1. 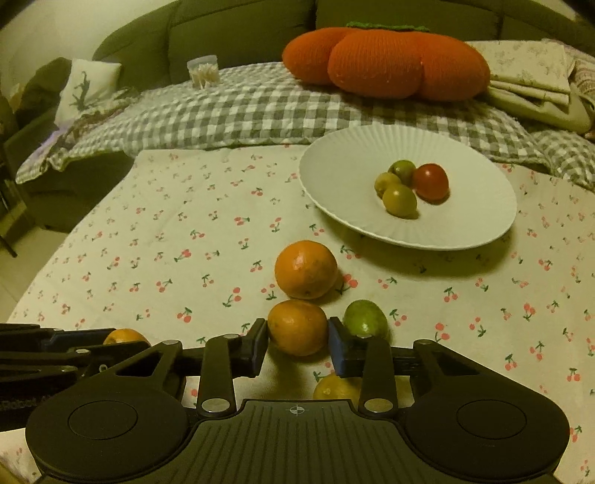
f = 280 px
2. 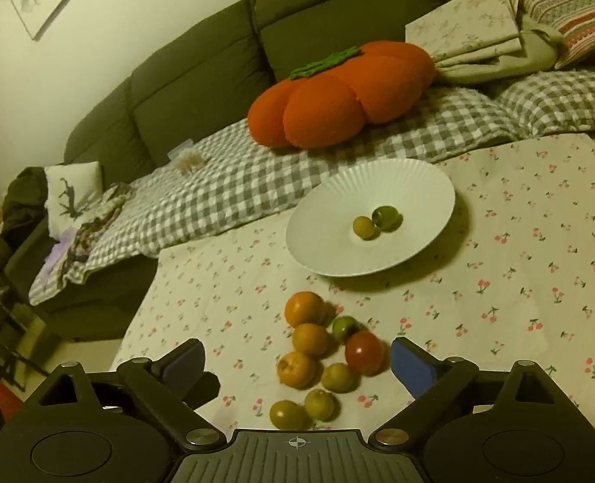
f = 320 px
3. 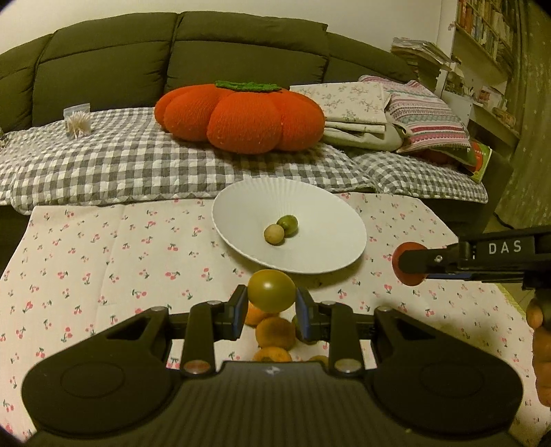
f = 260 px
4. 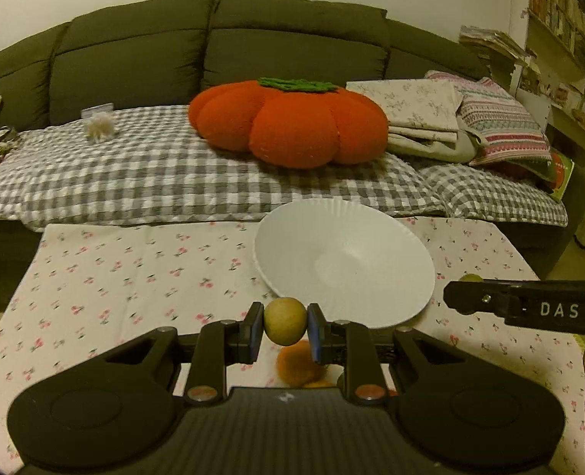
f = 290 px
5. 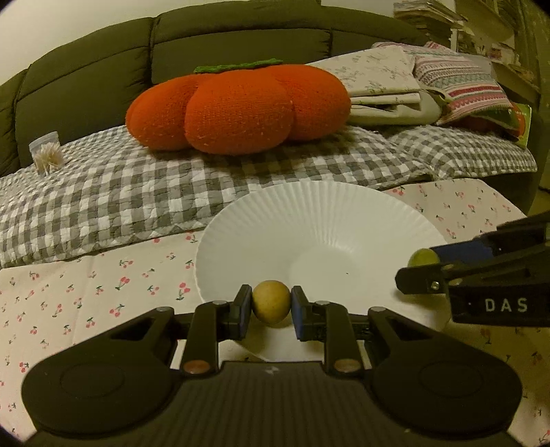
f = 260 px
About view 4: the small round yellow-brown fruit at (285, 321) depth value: 0.131 m.
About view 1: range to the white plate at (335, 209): 0.208 m.
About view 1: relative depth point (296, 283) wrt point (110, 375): 0.113 m.
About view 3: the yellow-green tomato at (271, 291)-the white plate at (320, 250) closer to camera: The yellow-green tomato.
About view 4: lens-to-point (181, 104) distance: 0.747 m.
